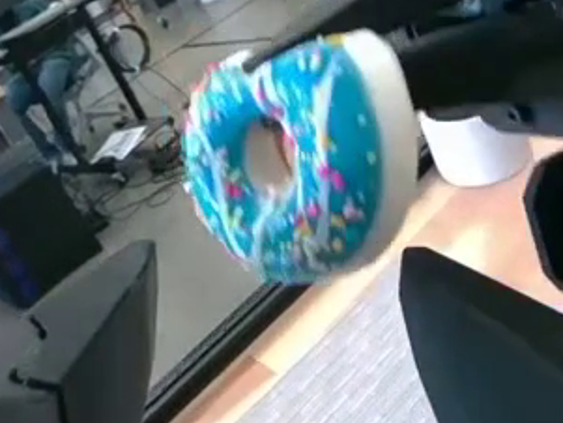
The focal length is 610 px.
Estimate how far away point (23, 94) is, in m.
3.226
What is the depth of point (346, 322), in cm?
55.5
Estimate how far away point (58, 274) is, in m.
2.926
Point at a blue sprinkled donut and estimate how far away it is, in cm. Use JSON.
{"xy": [303, 206], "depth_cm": 10.0}
